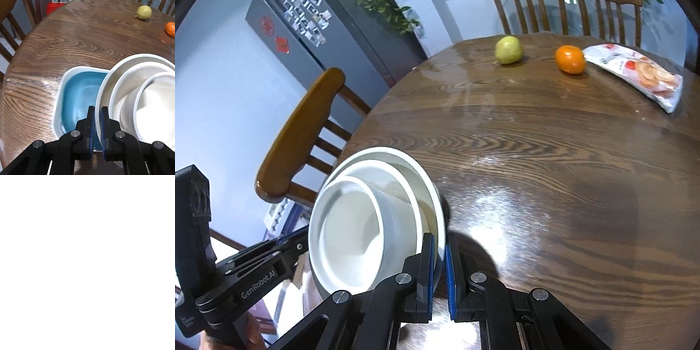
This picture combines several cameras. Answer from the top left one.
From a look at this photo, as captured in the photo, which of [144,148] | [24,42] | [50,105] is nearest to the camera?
[144,148]

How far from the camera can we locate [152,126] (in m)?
0.12

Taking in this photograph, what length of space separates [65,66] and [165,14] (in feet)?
1.94

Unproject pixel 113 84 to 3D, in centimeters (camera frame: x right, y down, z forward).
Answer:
(2.7, -0.3, 12.8)

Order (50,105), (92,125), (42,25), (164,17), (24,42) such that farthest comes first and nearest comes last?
(164,17) > (42,25) > (24,42) > (50,105) > (92,125)

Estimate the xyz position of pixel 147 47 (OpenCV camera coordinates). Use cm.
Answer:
(17.2, -11.6, 31.2)

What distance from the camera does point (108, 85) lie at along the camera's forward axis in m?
0.12

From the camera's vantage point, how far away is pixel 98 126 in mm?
115

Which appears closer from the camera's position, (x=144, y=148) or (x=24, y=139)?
(x=144, y=148)

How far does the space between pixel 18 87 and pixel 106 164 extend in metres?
0.22

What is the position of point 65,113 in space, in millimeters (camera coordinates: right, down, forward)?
(-35, 43, 195)

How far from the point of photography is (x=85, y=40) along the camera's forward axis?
29.9 centimetres

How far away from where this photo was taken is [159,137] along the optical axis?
0.11 meters

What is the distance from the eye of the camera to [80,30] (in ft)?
1.03

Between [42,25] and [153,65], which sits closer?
[153,65]

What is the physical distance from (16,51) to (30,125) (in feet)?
0.63

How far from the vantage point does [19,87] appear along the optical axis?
228mm

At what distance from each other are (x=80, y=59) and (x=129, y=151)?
0.23m

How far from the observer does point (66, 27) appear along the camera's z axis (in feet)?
1.03

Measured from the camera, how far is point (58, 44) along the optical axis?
285 mm

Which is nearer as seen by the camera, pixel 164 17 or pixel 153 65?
pixel 153 65

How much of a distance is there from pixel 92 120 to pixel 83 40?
0.25m
